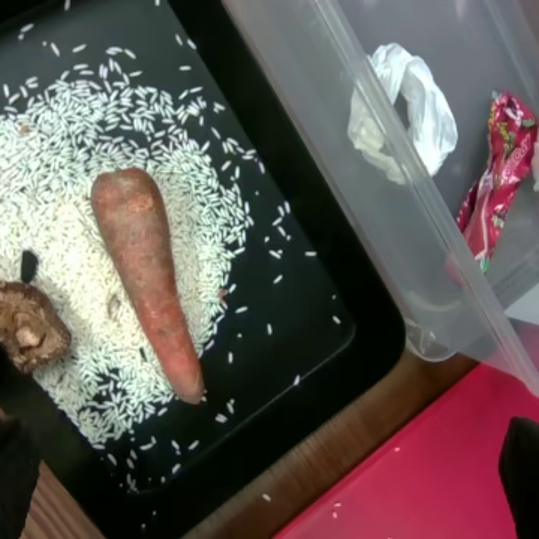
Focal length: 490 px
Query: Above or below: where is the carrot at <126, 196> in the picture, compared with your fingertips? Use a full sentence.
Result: In the picture, the carrot at <126, 196> is above the fingertips.
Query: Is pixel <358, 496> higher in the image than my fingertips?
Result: No.
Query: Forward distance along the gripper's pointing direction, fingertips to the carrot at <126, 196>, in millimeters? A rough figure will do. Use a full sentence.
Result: For the fingertips to be even with the carrot at <126, 196>, the arm must advance 147 millimetres.
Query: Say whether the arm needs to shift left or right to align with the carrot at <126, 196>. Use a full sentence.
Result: The carrot at <126, 196> lies to the gripper's left.
